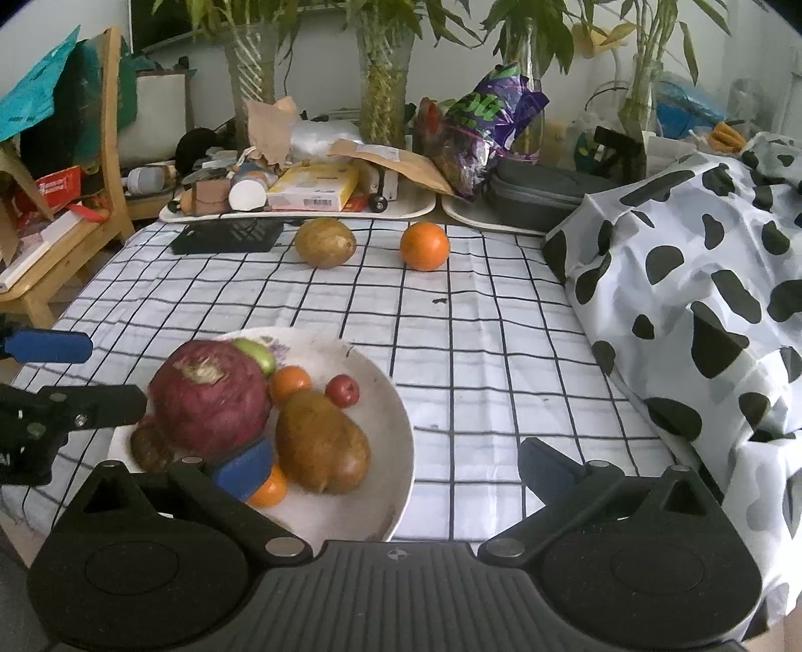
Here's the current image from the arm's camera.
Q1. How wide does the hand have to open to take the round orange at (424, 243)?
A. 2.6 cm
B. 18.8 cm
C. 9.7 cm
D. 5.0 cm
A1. D

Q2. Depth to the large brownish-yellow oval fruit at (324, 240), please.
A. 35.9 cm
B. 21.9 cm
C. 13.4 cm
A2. A

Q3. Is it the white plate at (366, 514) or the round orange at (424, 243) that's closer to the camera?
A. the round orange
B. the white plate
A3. B

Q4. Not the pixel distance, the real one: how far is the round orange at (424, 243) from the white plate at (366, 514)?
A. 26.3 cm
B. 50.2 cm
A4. A

